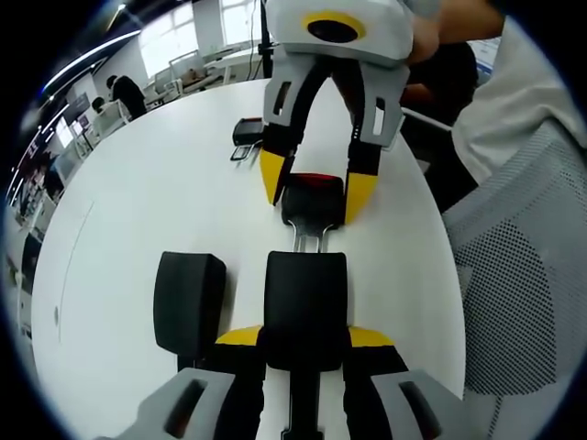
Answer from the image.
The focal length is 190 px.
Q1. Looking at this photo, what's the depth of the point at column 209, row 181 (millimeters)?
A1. The point at column 209, row 181 sits about 191 mm away.

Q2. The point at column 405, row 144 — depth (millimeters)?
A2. Roughly 229 mm.

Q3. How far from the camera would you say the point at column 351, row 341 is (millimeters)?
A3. 85 mm from the camera.

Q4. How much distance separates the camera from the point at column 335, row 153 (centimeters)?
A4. That's 21.1 cm.

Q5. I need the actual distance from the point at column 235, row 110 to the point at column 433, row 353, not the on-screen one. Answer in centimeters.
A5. My estimate is 42.9 cm.

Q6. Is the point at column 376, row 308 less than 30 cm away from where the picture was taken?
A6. Yes.

